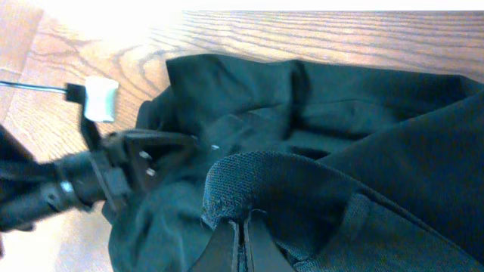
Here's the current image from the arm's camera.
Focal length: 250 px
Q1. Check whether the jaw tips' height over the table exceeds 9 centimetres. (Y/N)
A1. Y

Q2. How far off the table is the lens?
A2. 24.1 centimetres

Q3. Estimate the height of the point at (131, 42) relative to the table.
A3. 0.0 centimetres

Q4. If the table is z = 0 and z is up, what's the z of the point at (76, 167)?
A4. 11.7 centimetres

